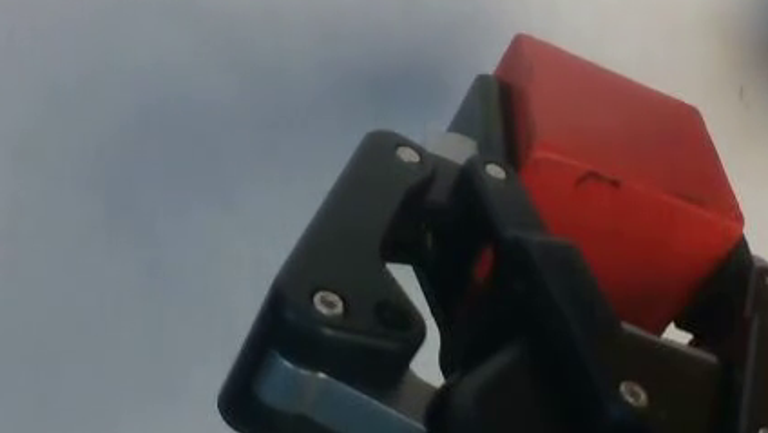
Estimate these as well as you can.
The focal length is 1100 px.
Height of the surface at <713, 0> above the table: 0 mm.
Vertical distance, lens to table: 304 mm.
